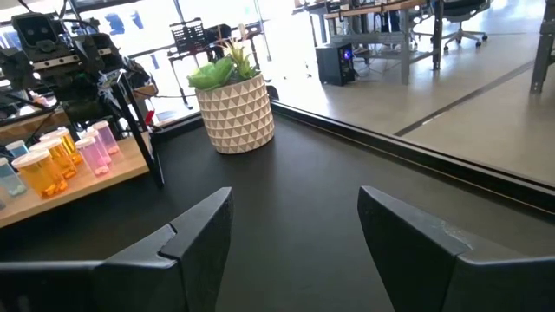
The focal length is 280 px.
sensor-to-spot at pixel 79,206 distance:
48.2 cm
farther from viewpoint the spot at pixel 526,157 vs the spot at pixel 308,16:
The spot at pixel 308,16
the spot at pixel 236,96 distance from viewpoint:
47.3 cm
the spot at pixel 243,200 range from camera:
39.1 cm
